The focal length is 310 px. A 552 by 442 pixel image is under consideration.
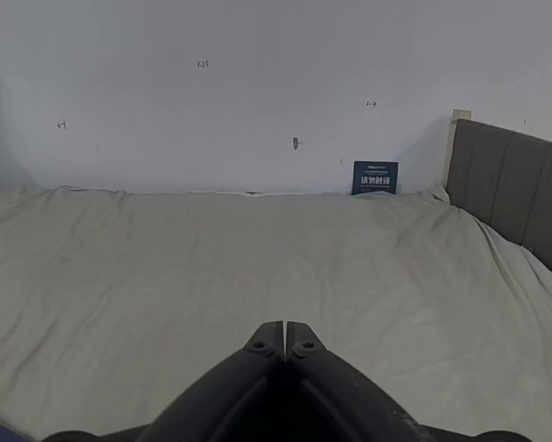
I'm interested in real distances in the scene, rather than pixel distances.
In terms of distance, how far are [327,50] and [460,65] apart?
20.91 inches

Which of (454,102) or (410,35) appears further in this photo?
(454,102)

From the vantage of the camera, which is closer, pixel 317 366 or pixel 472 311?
pixel 317 366

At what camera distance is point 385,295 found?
55.8 centimetres

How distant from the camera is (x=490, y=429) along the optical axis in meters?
0.285

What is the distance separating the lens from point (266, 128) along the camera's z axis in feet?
3.571

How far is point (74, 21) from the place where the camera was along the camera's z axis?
0.914 metres

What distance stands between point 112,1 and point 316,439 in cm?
136.0

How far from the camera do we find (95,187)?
3.907 feet

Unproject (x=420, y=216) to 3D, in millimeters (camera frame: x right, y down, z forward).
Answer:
(438, -7, 885)

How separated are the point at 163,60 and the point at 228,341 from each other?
0.984 m

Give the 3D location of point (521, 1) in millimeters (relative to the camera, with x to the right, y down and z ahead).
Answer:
(1037, -898, 812)

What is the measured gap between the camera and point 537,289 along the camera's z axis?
0.476 metres

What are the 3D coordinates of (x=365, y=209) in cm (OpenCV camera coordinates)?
(28.3, -3.2, 96.4)

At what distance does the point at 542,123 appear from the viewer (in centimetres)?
102.4

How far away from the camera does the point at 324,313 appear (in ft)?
1.727

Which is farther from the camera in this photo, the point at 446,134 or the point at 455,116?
the point at 446,134

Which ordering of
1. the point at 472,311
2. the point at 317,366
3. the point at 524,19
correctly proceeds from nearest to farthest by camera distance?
the point at 317,366
the point at 472,311
the point at 524,19

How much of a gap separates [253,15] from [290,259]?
83.2 centimetres

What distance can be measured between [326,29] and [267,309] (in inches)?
36.51

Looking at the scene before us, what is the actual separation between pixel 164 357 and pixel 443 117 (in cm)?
118.2

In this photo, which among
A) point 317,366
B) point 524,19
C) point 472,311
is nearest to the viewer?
point 317,366

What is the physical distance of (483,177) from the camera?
2.622 feet
